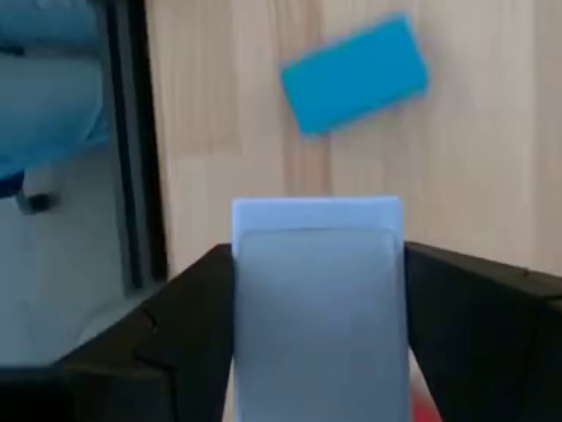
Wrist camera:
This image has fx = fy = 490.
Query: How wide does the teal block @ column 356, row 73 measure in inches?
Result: From the image, the width of the teal block @ column 356, row 73 is estimated at 1.4 in.
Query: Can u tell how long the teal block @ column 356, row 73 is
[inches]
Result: Along its longest axis, the teal block @ column 356, row 73 measures 2.5 in.
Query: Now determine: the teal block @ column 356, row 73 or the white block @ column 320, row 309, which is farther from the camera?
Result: From the camera's viewpoint, the farther of the teal block @ column 356, row 73 and the white block @ column 320, row 309 is the teal block.
